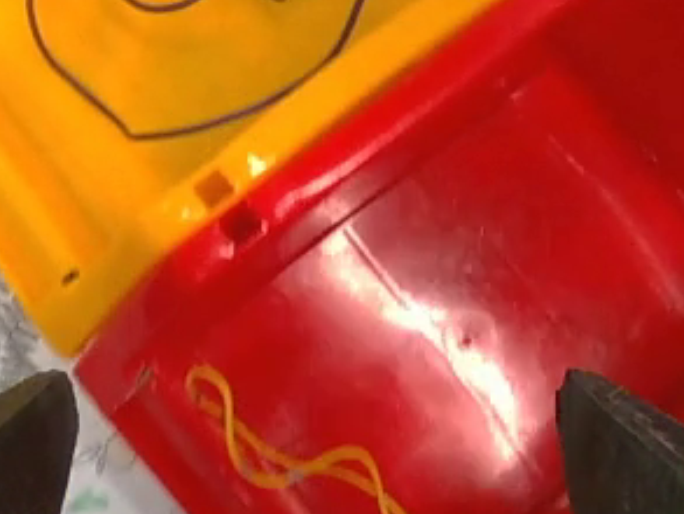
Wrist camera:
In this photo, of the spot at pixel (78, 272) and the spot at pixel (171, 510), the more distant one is the spot at pixel (171, 510).
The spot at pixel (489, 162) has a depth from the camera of 10.7 inches.
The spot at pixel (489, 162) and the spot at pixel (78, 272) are 4.8 inches apart.
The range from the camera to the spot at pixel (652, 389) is 10.5 inches.
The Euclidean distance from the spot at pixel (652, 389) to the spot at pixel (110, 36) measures 7.4 inches.
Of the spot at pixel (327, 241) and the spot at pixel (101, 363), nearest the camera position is the spot at pixel (101, 363).
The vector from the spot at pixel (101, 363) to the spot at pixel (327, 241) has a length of 3.0 inches.
